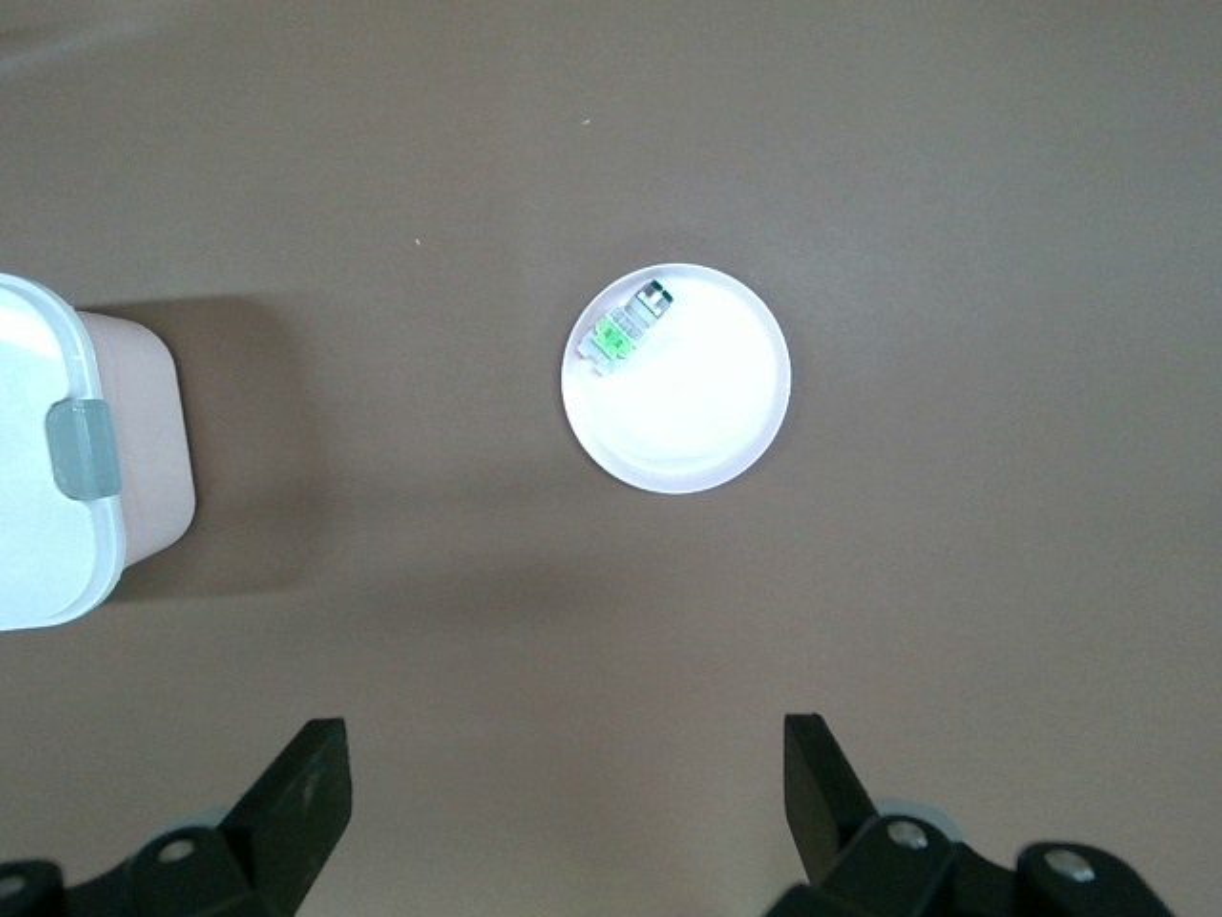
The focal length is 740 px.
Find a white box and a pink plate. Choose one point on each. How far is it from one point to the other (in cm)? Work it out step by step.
White box: at (39, 554), depth ≈ 48.8 cm
Pink plate: at (695, 430), depth ≈ 61.6 cm
Offset across the image ≈ 46.0 cm
Depth offset = 61.6 - 48.8 = 12.8 cm
Distance = √(offset across the image² + depth offset²) = √(46.0² + 12.8²) = 47.7 cm
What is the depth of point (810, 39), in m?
0.577
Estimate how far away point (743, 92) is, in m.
0.584
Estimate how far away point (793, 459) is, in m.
0.619
